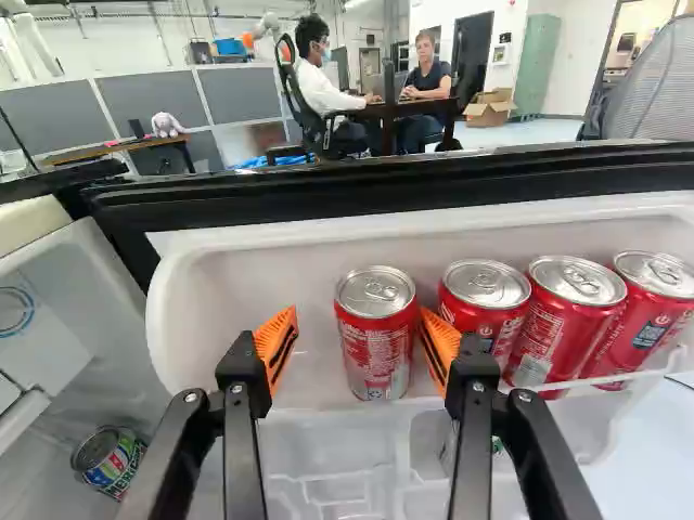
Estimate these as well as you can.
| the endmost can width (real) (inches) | 2.1 |
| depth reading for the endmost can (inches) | 6.5 |
